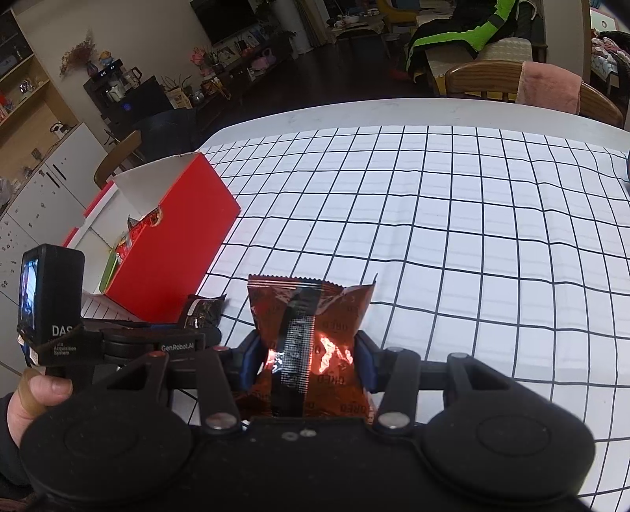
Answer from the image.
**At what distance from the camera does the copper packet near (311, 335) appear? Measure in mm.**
117 millimetres.

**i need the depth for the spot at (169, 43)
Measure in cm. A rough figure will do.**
Roughly 205 centimetres.

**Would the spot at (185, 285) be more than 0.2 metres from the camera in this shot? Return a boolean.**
true

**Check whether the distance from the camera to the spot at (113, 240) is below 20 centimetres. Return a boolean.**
false

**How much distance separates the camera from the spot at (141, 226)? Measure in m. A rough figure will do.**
Somewhere near 0.35 metres.

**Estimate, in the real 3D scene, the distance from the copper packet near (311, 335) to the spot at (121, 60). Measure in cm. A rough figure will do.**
Straight line: 293 centimetres.

